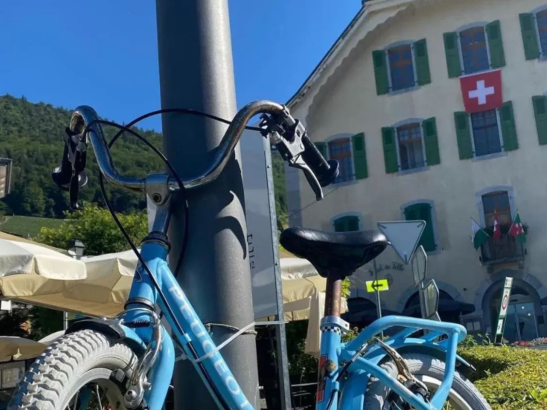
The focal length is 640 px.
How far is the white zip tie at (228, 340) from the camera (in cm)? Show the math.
Edge pixels: (178, 348), (255, 322)
Actual size: about 26.7 cm
Apparent size = sqrt((255 - 178)^2 + (348 - 322)^2) = 81 px
Distance = focal length * actual size / apparent size = 640 * 26.7 / 81 = 211.0 cm
